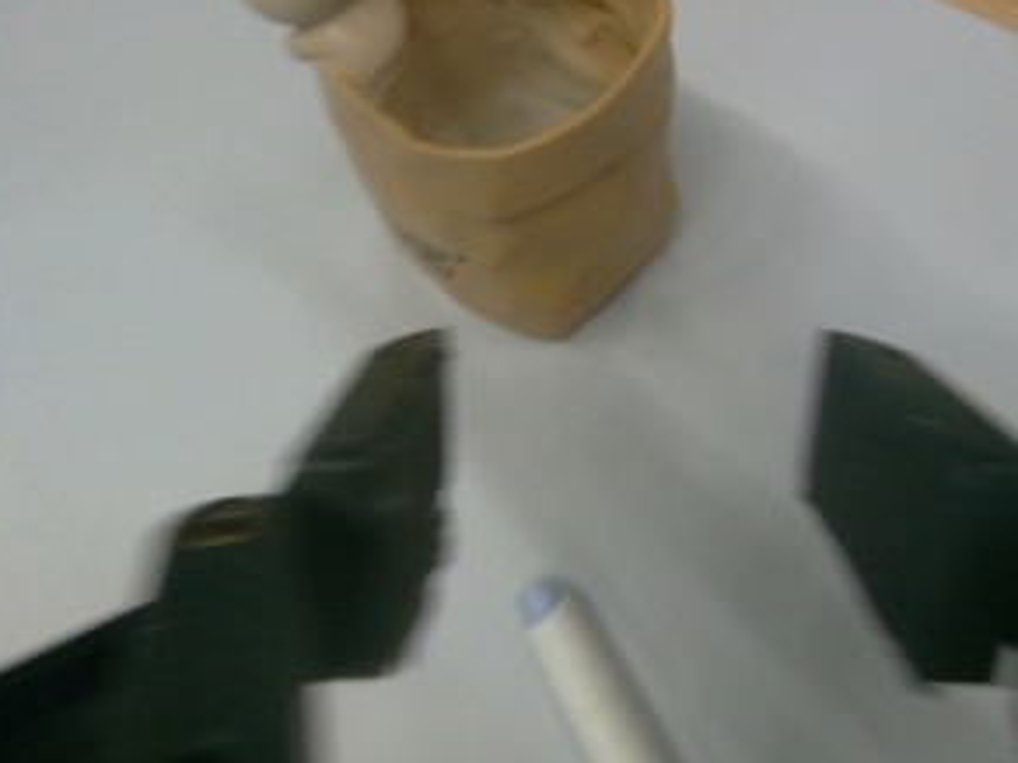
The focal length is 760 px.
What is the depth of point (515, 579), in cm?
17.7
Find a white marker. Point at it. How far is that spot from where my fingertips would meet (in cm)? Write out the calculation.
Where the fingertips would meet: pixel (615, 393), depth ≈ 11.2 cm
White marker: pixel (599, 698), depth ≈ 15.3 cm
Forward = object depth − fingertip depth = 15.3 − 11.2 = 4.1 cm
Right of the fingertips ≈ 0.0 cm
Down from the fingertips ≈ 6.4 cm
Straight-line distance = √(forward² + right² + down²) = √(4.1² + 0.0² + 6.4²) = 7.6 cm
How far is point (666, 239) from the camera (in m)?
0.204
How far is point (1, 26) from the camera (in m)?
0.297
